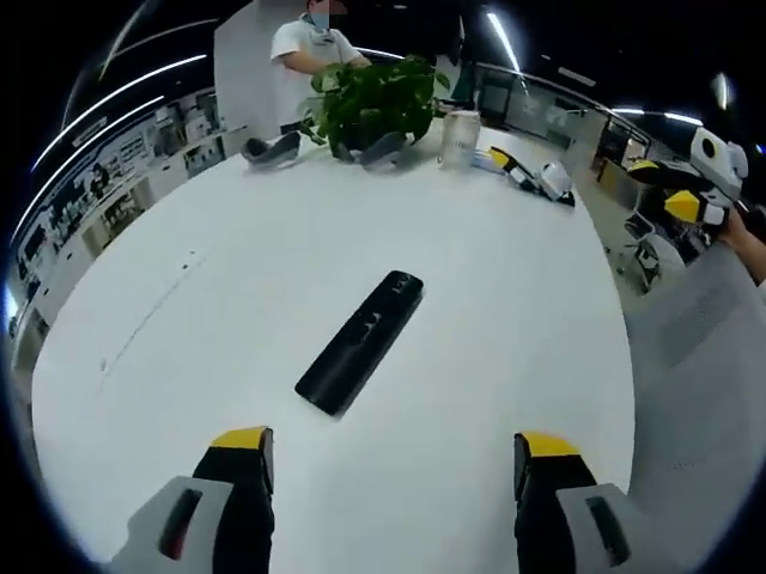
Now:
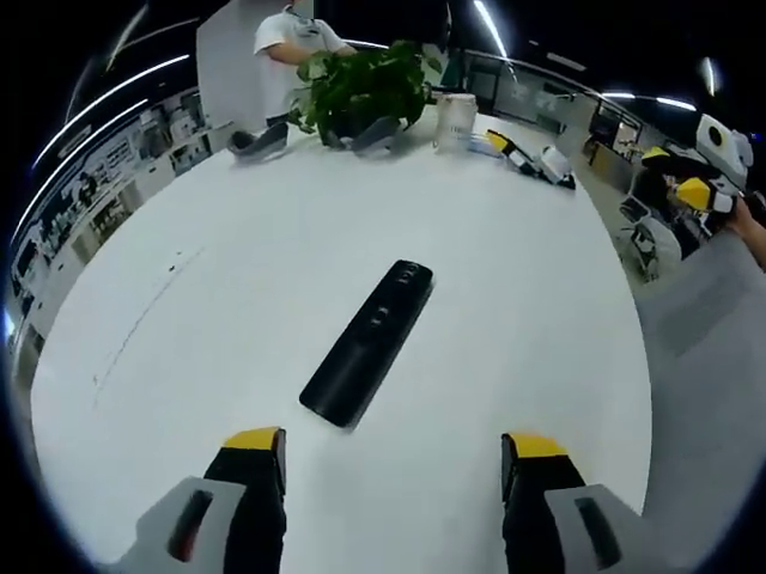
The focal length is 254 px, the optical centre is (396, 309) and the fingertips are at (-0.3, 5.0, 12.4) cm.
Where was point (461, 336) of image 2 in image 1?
[446, 341]
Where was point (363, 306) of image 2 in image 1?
[357, 311]
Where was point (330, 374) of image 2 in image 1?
[324, 369]
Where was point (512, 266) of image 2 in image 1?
[502, 278]
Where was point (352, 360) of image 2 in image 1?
[344, 357]
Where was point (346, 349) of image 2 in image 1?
[340, 348]
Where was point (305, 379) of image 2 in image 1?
[302, 373]
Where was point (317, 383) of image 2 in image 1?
[312, 376]
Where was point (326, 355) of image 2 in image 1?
[321, 352]
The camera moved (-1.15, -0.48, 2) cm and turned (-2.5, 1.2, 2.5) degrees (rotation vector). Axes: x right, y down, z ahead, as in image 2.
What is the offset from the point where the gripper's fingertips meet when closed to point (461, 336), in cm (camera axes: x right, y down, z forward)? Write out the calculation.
Match in image 1: (446, 341)
Lens distortion: small
Without the rotation = (446, 341) rotated by (2.5, -1.2, -2.5) degrees = (441, 328)
Shift in x = 441 − 461 = -20 px
Pixels from centre = 441 − 396 = 45 px
Depth = (focal length × move right − pixels from centre × move ahead) ÷ shift = (254 × (-1.15) − 45 × 2) ÷ (-20) = (-292.1 − 90) ÷ (-20) = -382.1 ÷ (-20) = 19.1 cm
Right of the camera = (x − centre x) × depth ÷ focal length = (461 − 396) × 19.1 ÷ 254 = 4.9 cm
Down from the camera = (y − centre y) × depth ÷ focal length = (336 − 309) × 19.1 ÷ 254 = 2.0 cm
From the fingertips = (right, down, depth) − fingertips = (4.9, 2.0, 19.1) − (-0.3, 5.0, 12.4) = (5.2, -3.0, 6.7) cm
Between the fingers? no
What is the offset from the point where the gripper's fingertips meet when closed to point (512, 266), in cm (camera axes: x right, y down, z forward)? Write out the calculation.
Match in image 1: (502, 278)
Lens distortion: too large to triangulate
Depth by eye ≈ 24.9 cm
Right of the camera ≈ 12.4 cm
Down from the camera ≈ -4.6 cm
From the fingertips = (right, down, depth) − fingertips = (12.4, -4.6, 24.9) − (-0.3, 5.0, 12.4) = (12.7, -9.6, 12.5) cm
Between the fingers? no
